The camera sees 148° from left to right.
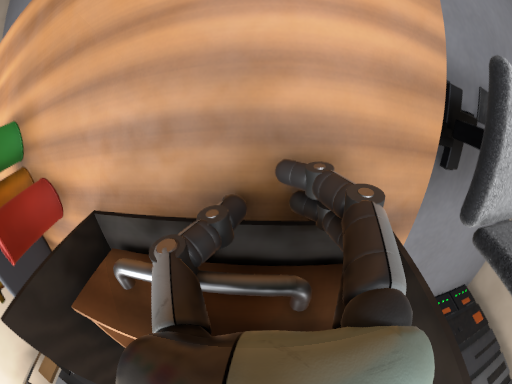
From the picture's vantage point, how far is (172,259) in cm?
8.2

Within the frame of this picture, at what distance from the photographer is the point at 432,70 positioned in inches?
3.34

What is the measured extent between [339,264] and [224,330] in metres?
0.104

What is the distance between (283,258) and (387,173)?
0.108m

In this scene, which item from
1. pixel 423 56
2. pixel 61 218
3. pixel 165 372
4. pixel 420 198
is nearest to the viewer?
pixel 165 372

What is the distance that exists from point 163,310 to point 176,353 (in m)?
0.034

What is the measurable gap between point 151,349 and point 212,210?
0.088 m

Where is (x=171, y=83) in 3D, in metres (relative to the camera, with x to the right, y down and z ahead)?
(-0.054, -0.070, 0.107)

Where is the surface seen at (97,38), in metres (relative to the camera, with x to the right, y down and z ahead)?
(-0.123, -0.119, 0.085)

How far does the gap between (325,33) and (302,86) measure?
0.128 ft

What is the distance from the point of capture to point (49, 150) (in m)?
0.130

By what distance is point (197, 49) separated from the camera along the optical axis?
0.096 metres

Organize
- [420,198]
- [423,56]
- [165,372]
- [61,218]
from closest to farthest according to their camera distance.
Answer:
1. [165,372]
2. [423,56]
3. [420,198]
4. [61,218]

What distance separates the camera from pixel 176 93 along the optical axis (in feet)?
0.360

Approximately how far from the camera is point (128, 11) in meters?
0.078

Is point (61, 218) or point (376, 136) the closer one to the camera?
point (376, 136)

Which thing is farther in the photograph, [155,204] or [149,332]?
[155,204]

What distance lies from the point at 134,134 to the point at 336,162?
0.145 meters

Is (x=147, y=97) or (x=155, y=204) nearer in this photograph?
(x=147, y=97)

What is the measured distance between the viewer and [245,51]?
9.7cm

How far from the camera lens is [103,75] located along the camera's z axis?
10.1 centimetres

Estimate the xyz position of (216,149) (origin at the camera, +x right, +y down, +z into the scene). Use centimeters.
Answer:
(-2.6, -2.8, 12.7)

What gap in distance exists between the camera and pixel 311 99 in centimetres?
10.8
